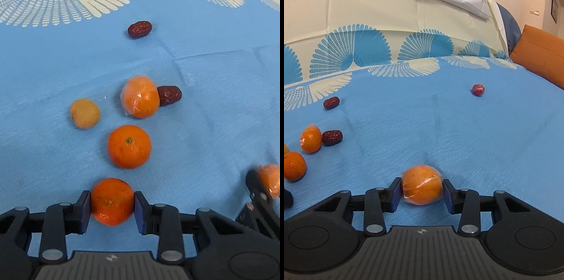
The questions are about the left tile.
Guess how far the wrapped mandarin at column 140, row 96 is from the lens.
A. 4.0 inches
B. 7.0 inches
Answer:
B.
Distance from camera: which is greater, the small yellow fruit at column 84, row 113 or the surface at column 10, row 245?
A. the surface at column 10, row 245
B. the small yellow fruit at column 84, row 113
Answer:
B.
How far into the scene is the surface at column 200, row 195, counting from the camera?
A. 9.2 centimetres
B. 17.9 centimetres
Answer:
B.
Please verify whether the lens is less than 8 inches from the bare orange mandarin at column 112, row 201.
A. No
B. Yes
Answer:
B.
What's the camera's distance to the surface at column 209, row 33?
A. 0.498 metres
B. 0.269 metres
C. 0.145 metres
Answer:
B.
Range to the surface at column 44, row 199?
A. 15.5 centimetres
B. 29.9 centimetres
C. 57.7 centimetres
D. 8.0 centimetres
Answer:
A.
